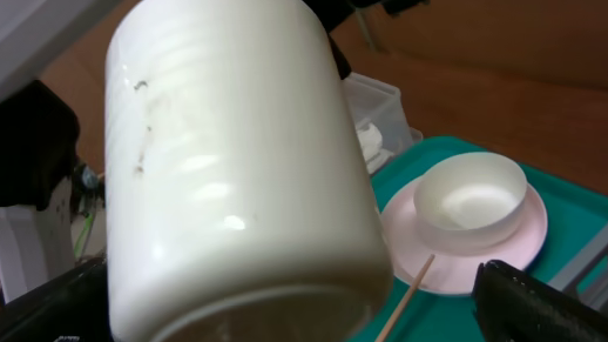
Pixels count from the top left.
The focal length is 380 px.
Q: right of the claw: the bowl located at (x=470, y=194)?
A: yes
Q: Sideways and up-down adjustment to point the claw at the teal tray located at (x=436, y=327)? Answer in a sentence.
A: Slide 13.6cm right and 25.0cm down.
Q: How far to the left or right of where the gripper is pointing is the pale pink plate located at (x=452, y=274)? Tell me briefly.
A: Around 16.5cm right.
Q: how much further does the gripper need to advance to be level with the bowl
Tell me briefly.
A: About 33.4cm.
Q: How far ahead of the fingertips, in the direction they point, is the teal tray? Tell me briefly.
A: Looks like 19.0cm.
